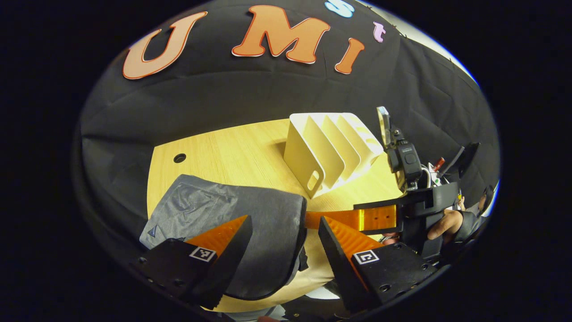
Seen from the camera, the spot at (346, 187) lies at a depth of 48.7 cm.
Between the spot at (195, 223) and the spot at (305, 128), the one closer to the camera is the spot at (195, 223).
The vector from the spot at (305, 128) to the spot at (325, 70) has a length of 40.5 cm.
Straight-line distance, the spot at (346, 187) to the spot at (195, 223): 50.4 cm.
